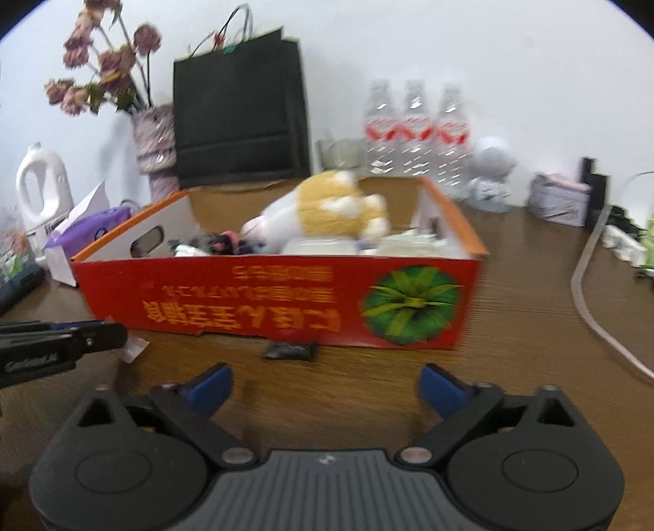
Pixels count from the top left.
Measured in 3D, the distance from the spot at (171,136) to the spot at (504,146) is 25.7 in.
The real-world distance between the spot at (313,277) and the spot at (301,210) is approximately 3.9 in.
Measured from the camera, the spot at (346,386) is 7.0 in away.
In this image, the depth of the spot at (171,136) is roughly 20.6 in.
